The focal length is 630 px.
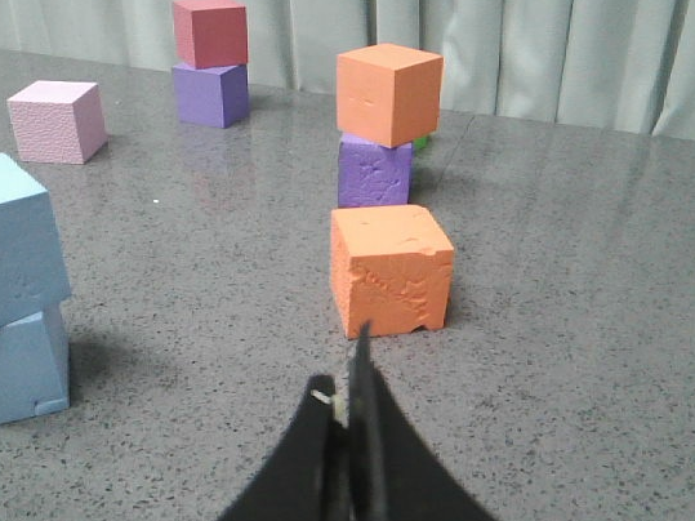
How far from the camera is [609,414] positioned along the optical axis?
13.55 inches

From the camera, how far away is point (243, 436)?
0.321m

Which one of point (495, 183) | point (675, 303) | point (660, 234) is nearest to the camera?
point (675, 303)

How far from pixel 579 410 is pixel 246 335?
0.634ft

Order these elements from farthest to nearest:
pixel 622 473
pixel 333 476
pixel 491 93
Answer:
pixel 491 93
pixel 622 473
pixel 333 476

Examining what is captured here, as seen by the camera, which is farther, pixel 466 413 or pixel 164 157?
pixel 164 157

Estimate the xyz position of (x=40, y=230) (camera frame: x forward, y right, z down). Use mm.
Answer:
(291, -141, -14)

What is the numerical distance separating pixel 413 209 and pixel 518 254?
4.57 inches

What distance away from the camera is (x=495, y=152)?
65.5 cm

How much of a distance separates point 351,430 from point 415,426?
245mm

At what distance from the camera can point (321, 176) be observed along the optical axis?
59.4cm

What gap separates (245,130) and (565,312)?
1.334 feet

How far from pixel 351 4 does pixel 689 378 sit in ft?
1.829

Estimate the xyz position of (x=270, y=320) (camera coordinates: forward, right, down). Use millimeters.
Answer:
(403, -49, 38)

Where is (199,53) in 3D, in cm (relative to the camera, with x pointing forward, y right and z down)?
(66.2, -15.6, -21.7)

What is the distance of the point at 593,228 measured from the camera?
522 millimetres

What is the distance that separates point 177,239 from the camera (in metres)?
0.487

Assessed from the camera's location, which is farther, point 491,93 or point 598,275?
point 491,93

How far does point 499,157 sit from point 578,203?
11.1 cm

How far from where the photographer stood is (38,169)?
586mm

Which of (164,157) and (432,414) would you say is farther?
(164,157)

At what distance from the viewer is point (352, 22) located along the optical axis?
0.754 m

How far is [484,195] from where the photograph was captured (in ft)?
1.862
